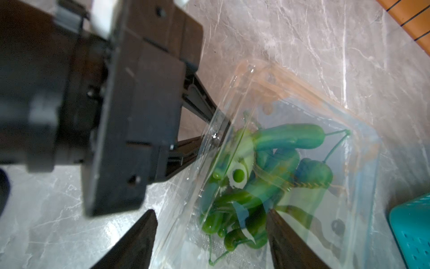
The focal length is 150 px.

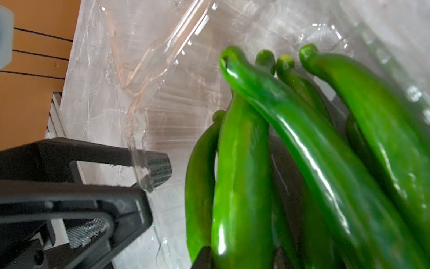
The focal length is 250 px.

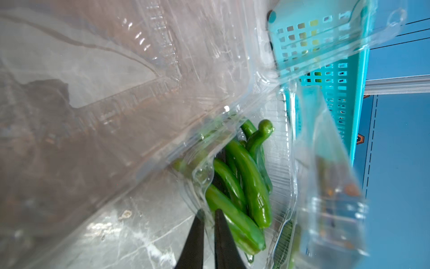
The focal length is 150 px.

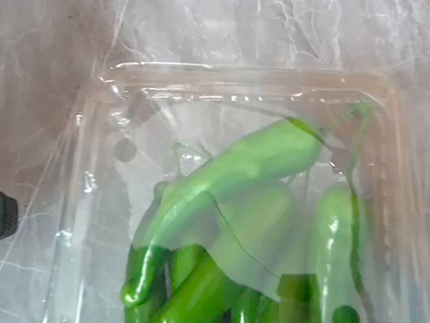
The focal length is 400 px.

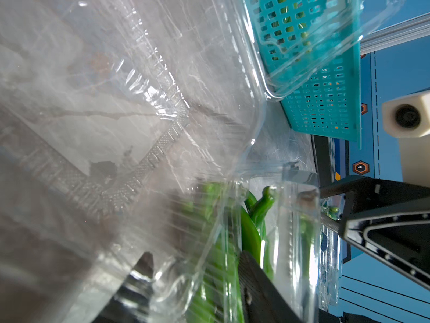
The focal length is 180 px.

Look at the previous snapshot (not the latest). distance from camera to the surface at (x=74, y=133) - 244 mm
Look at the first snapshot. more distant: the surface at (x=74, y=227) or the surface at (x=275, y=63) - the surface at (x=275, y=63)
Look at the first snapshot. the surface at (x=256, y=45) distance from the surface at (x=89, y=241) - 287 mm
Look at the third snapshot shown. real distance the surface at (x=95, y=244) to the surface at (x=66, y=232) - 19 mm
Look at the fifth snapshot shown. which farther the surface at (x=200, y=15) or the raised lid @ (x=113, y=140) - the surface at (x=200, y=15)
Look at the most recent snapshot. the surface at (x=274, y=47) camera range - 241 mm
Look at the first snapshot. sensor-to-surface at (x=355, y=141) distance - 198 mm
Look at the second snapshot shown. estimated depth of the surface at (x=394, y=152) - 75 mm
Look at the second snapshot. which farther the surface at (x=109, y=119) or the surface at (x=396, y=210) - the surface at (x=109, y=119)
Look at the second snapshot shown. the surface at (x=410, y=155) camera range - 72 mm
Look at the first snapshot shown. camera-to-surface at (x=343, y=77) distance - 221 mm
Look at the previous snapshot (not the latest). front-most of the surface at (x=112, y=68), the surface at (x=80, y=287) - the surface at (x=80, y=287)
